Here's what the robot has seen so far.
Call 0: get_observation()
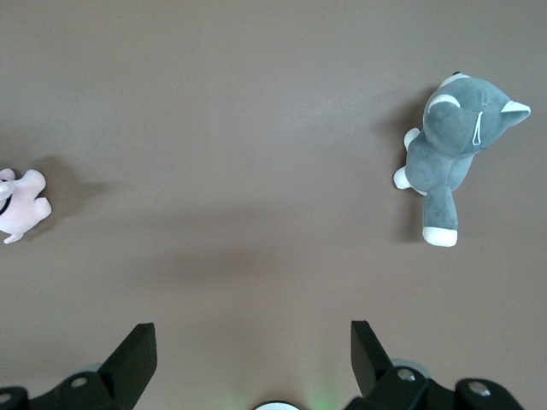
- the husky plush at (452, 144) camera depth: 488 millimetres
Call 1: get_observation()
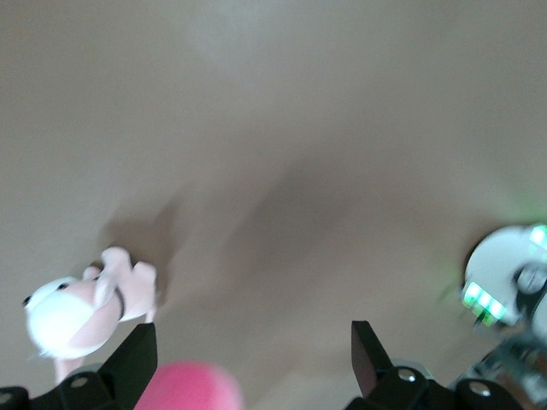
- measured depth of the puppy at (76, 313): 416 millimetres
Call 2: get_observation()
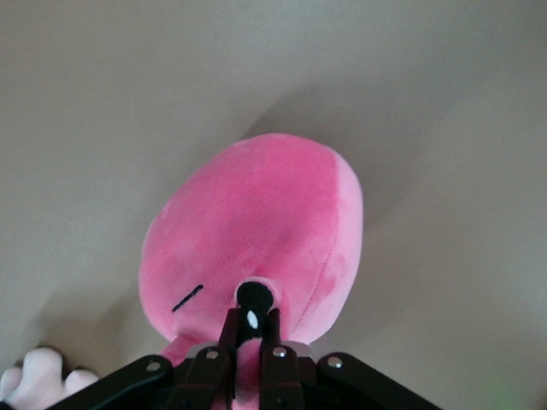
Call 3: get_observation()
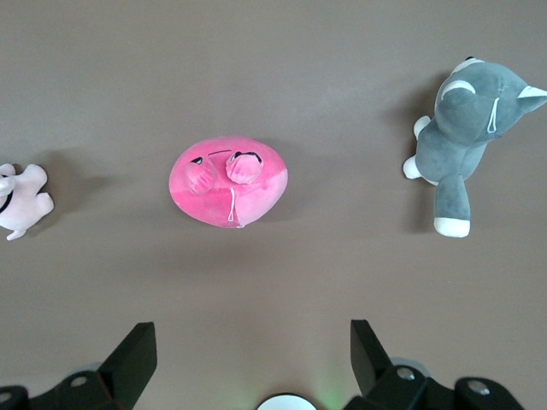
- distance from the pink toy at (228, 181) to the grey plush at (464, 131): 345 millimetres
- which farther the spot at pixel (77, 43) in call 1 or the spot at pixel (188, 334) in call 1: the spot at pixel (188, 334) in call 1
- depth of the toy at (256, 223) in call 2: 174 millimetres
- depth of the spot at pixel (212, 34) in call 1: 455 millimetres
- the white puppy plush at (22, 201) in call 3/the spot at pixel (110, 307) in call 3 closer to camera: the white puppy plush at (22, 201) in call 3
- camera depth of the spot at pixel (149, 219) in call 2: 342 millimetres
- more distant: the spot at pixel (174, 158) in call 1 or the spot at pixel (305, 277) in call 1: the spot at pixel (305, 277) in call 1
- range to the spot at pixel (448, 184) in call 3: 522 millimetres
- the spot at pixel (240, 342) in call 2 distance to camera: 134 millimetres
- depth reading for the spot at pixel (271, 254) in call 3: 647 millimetres
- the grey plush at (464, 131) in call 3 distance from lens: 473 millimetres
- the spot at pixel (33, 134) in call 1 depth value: 478 millimetres
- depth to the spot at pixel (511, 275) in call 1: 545 millimetres
